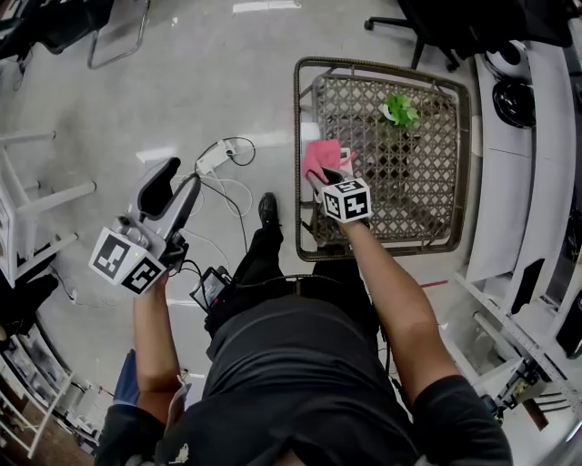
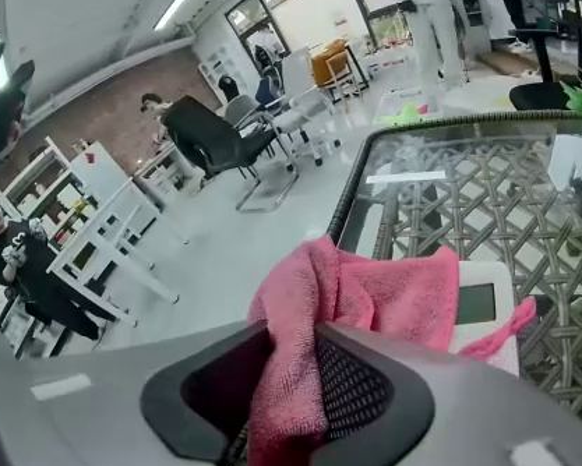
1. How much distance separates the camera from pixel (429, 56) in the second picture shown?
3.5 ft
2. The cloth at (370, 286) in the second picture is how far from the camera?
0.4 ft
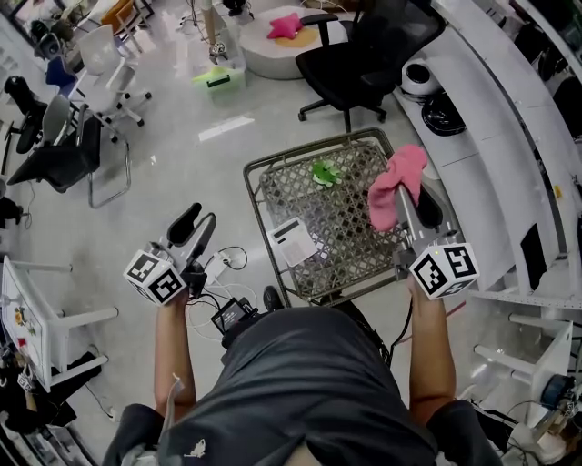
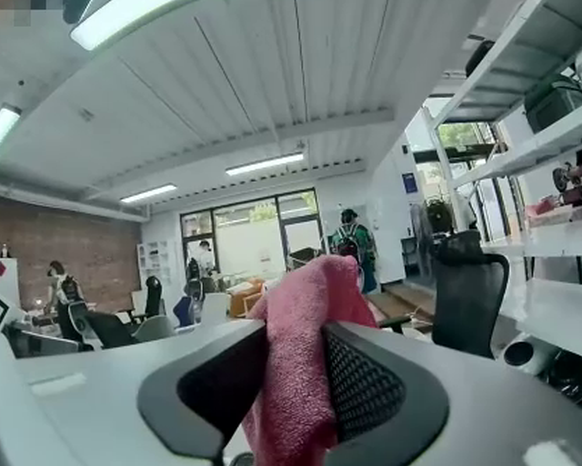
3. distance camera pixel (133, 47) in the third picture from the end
7.8 ft
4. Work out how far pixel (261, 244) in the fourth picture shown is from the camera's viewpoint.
14.7 ft
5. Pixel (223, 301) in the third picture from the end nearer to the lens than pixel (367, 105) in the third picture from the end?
yes
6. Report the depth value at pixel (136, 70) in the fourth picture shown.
4.1 ft
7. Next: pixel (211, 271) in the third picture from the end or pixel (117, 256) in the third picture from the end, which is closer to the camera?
pixel (117, 256) in the third picture from the end
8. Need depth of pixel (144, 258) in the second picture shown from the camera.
6.0 ft
